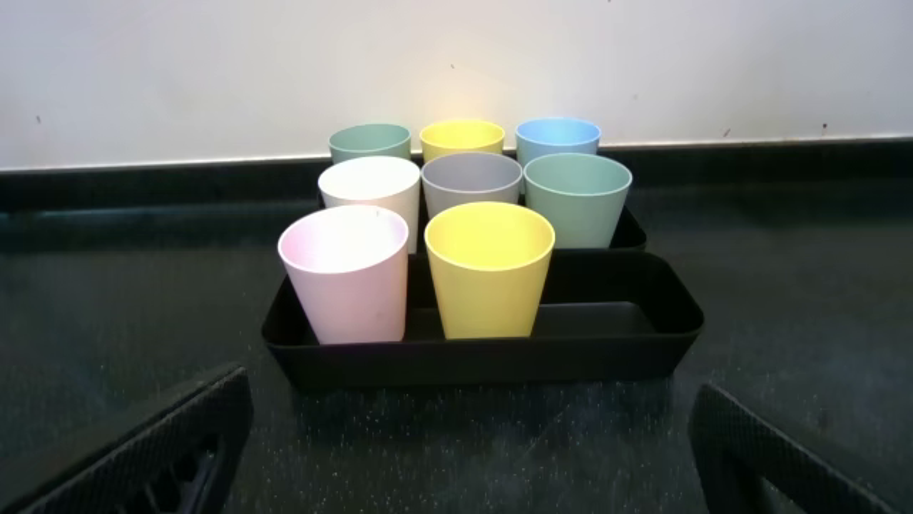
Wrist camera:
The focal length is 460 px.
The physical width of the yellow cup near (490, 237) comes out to 2.5 inches.
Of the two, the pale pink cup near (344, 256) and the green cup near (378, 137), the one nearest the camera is the pale pink cup.
